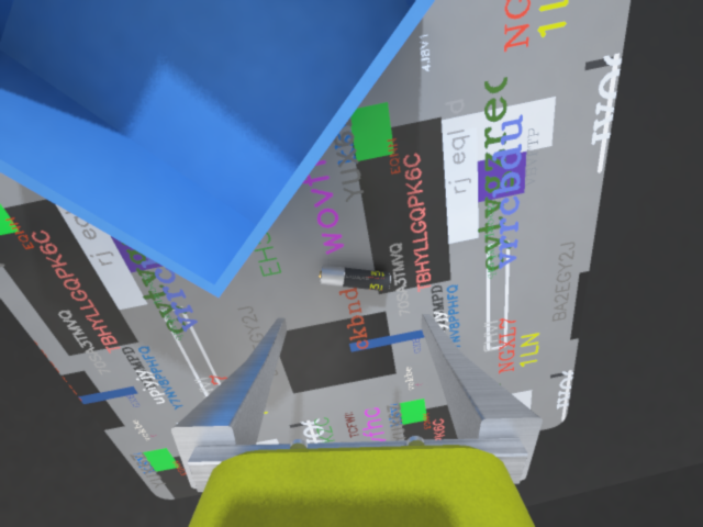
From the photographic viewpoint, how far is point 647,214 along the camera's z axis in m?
0.223

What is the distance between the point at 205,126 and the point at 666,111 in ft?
0.963

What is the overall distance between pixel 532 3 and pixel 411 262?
0.166m

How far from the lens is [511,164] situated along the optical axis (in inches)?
7.87

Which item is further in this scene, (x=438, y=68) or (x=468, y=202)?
(x=468, y=202)

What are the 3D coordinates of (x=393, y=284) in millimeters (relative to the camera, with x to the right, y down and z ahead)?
(33, 17, 231)

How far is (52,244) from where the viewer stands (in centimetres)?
20.2

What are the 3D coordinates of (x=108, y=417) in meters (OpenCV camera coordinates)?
(-0.219, 0.139, 0.267)

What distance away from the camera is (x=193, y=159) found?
183mm

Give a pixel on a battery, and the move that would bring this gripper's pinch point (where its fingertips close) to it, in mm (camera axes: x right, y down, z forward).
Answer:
(355, 278), offset (1, -22, 44)

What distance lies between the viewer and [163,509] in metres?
0.327

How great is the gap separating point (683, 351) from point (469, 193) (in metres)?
0.279

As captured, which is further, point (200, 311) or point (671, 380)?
point (671, 380)

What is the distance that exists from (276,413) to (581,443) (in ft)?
1.092

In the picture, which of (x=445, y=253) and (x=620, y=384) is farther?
(x=620, y=384)

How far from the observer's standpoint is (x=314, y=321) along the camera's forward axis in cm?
24.0

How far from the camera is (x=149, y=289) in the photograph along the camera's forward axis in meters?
0.220

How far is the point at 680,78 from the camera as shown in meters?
0.187
